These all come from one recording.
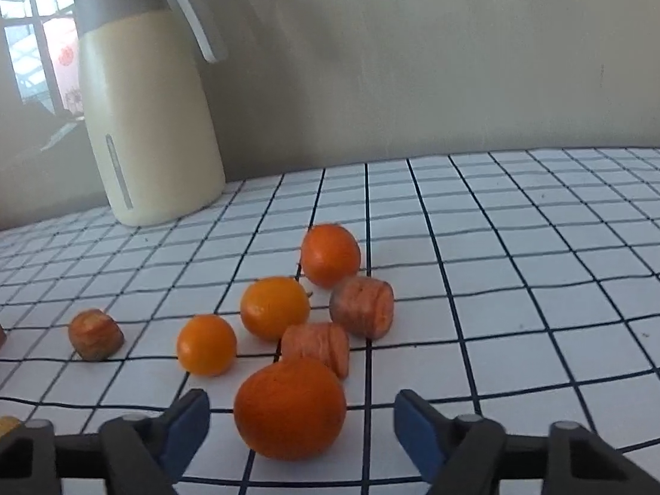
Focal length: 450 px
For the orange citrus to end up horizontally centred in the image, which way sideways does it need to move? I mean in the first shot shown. right
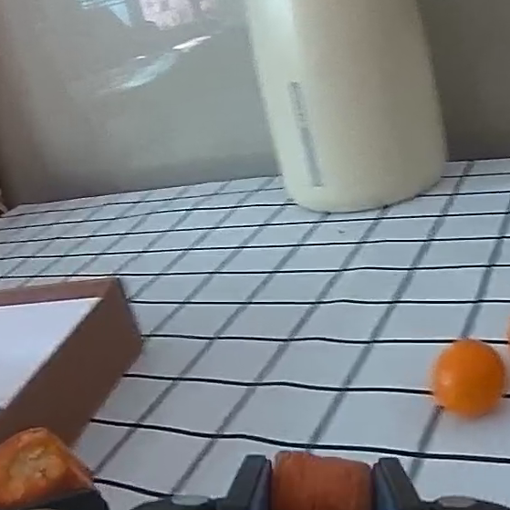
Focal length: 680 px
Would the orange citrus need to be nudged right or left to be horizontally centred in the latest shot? left
